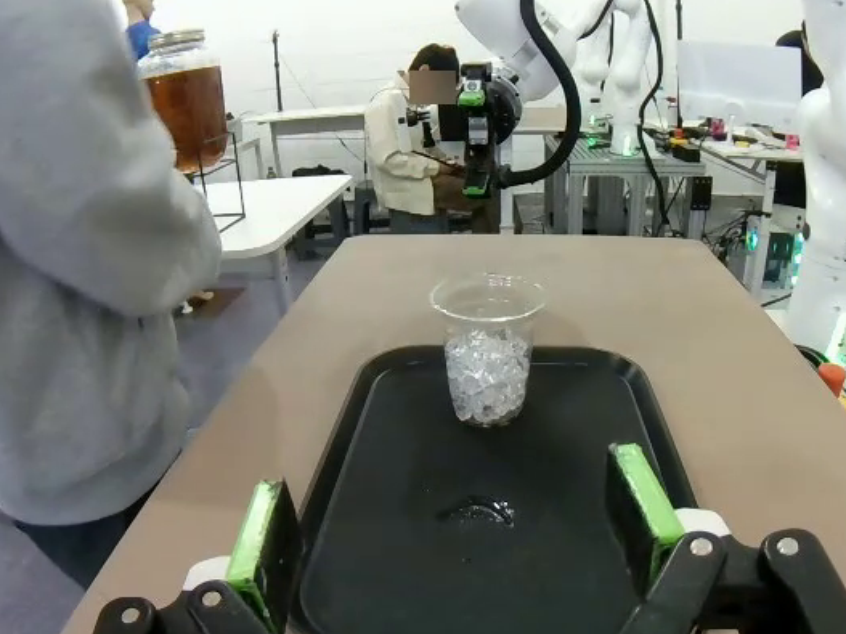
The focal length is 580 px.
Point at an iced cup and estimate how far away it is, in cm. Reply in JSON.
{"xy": [488, 376], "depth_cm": 43.6}
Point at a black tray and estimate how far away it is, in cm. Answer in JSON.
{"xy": [459, 541], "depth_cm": 35.7}
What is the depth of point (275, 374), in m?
0.566
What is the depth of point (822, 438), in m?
0.413
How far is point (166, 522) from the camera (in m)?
0.374
